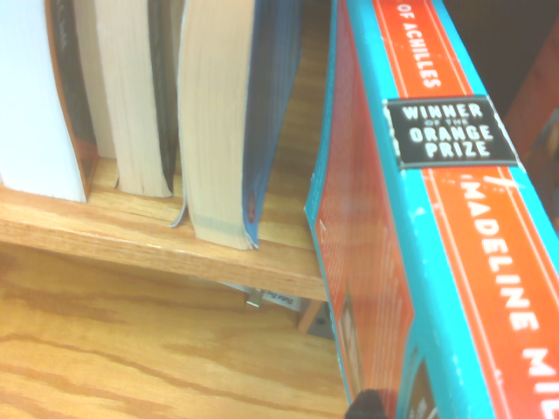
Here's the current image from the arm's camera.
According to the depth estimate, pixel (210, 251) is 269mm from the camera.
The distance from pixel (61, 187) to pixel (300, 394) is 429mm.
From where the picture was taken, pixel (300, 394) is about 605mm away.
